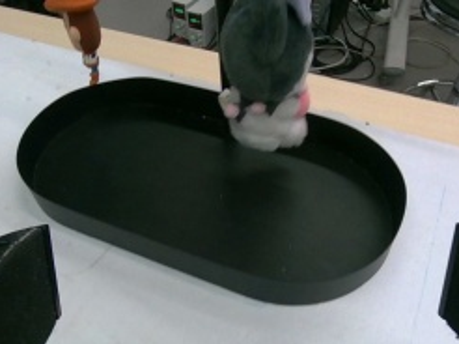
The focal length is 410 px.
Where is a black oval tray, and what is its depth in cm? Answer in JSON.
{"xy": [92, 225], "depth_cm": 28.2}
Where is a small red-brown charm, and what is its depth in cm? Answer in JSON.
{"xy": [75, 25], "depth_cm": 27.9}
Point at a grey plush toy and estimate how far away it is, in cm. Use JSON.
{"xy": [267, 70], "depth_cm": 23.7}
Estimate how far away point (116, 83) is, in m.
0.36
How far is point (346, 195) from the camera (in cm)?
30.3
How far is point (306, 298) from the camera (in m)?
0.24
